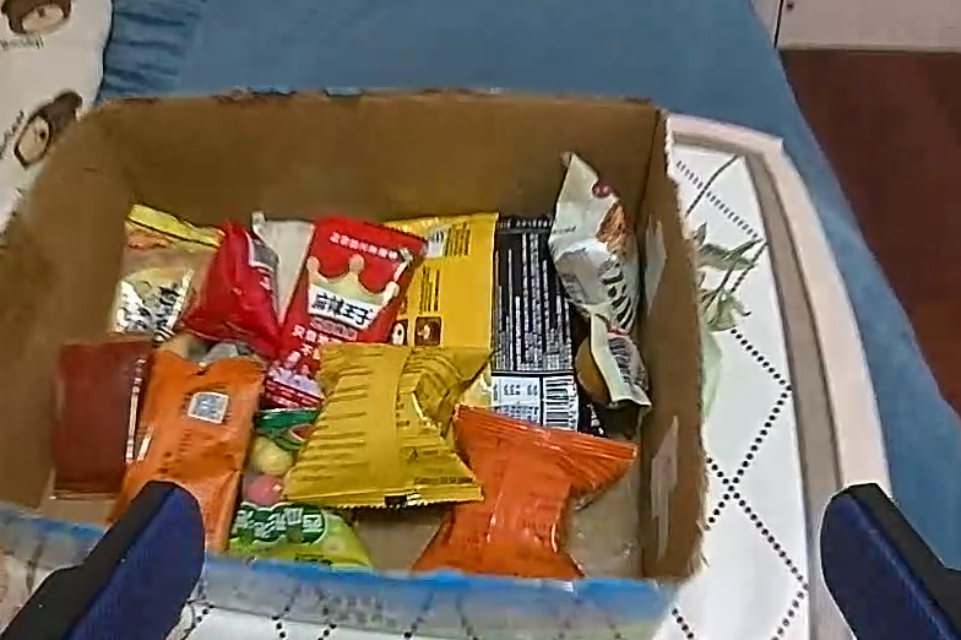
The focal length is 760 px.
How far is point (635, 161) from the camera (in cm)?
40.8
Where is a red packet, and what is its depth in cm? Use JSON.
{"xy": [347, 294], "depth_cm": 38.1}
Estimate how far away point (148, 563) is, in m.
0.092
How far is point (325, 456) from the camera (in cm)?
30.8
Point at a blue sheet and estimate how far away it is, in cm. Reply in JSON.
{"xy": [626, 1], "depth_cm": 124.0}
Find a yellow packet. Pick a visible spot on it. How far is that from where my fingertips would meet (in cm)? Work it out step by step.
Where the fingertips would meet: at (516, 478), depth ≈ 12.9 cm
Yellow packet: at (381, 449), depth ≈ 30.5 cm
Ahead = object depth − fingertip depth = 30.5 − 12.9 = 17.6 cm
Right of the fingertips ≈ -5.4 cm
Down from the fingertips ≈ 3.8 cm
Distance = √(ahead² + right² + down²) = √(17.6² + (-5.4)² + 3.8²) = 18.8 cm
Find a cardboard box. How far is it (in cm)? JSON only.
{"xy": [381, 156], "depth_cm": 41.6}
